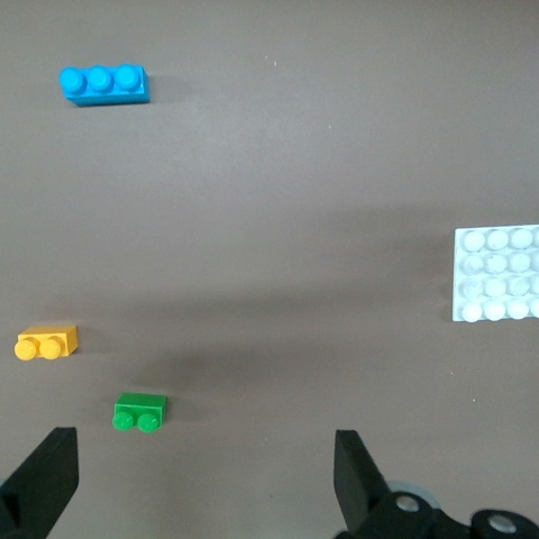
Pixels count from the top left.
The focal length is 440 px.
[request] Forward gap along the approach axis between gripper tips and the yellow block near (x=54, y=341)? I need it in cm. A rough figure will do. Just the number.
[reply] 38
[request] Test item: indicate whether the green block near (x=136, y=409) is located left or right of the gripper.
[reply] left
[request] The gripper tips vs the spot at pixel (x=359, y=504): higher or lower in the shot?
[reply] higher
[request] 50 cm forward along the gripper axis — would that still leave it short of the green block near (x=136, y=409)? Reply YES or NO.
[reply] NO
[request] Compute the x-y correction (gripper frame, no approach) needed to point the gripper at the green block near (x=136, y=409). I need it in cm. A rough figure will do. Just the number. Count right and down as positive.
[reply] -12, 15
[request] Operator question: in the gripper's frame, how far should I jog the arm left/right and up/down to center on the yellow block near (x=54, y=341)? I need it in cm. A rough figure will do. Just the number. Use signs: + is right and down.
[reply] -22, 6
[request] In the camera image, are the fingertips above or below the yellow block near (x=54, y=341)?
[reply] below
